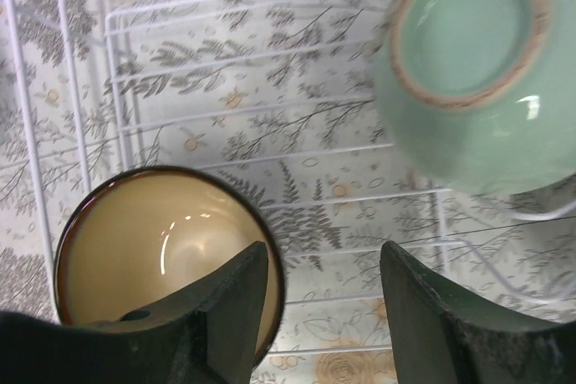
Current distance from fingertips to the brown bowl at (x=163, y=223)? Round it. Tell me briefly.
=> About 0.09 m.
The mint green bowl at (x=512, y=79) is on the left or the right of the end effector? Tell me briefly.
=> Should be right.
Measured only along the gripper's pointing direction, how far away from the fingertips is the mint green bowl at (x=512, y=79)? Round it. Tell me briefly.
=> 0.02 m from the fingertips.
